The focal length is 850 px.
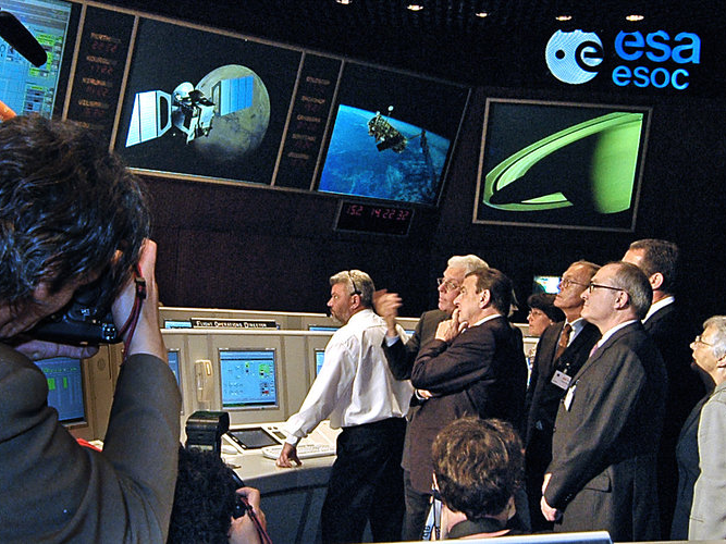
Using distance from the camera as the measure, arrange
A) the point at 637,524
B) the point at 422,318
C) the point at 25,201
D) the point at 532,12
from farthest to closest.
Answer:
the point at 532,12 → the point at 422,318 → the point at 637,524 → the point at 25,201

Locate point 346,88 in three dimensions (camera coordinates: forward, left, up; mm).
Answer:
(5515, 106, 1192)

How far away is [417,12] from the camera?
5404 millimetres

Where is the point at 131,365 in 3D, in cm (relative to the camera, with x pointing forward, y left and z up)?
(88, 24, -10)

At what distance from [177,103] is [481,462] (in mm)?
3489

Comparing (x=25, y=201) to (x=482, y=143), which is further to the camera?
(x=482, y=143)

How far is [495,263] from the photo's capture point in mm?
6489

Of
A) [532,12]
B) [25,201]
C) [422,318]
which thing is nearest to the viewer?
[25,201]

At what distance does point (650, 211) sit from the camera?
6.48 meters

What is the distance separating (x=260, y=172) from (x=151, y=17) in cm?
122

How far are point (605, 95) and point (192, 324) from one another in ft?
12.0

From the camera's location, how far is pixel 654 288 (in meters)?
3.46

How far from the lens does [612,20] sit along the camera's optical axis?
19.0ft

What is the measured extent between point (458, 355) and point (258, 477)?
89cm

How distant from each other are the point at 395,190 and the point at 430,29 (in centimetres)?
112

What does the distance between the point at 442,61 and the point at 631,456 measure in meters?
3.74

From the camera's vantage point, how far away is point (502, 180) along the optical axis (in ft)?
20.5

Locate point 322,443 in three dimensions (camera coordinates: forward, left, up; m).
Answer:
(3.77, 0.18, -0.76)

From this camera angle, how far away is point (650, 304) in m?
3.01

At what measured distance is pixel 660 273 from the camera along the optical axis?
3.46 m

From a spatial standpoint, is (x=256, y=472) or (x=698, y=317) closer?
(x=256, y=472)

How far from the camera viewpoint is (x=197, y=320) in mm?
4140

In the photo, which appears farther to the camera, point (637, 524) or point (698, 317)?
point (698, 317)
